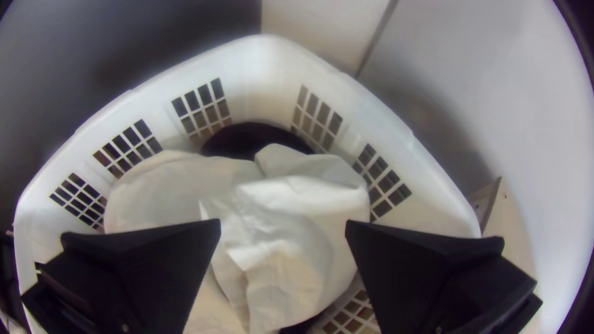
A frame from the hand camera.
I want to know how far the point at (280,154) is from the camera. No need to be exact. Spell it out.
Answer:
Ten inches.
So is the point at (228,249) further from the camera than 3.5 inches, would you say? (Y/N)
Answer:
Y.
which one is more distant the point at (275,232) or the point at (455,104)
Answer:
The point at (455,104).
please estimate depth for the point at (296,305)
No need to be exact. Spell it out.
Answer:
Seven inches.
